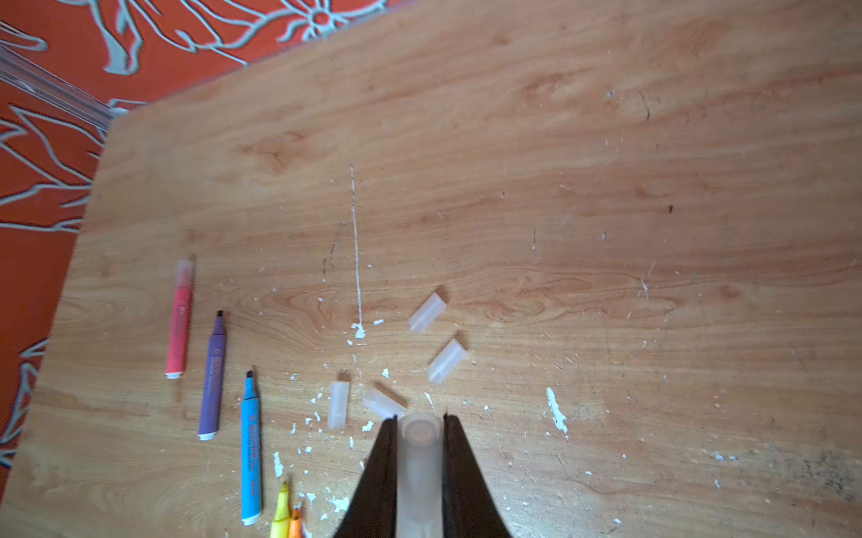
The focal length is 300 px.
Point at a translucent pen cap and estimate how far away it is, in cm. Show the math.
Position in the image: (432, 307)
Edge pixels: (410, 330), (441, 298)
Size in pixels = sqrt((441 - 410)^2 + (330 - 298)^2) = 45 px
Physical size: about 3.7 cm
Depth = focal length * physical size / size in pixels = 300 * 3.7 / 45 = 24.7 cm
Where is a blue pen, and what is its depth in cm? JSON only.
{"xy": [252, 505], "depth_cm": 27.3}
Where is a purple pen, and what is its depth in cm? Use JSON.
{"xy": [211, 406], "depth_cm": 31.7}
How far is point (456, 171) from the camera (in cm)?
29.1
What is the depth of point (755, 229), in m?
0.202
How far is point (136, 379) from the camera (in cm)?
38.2
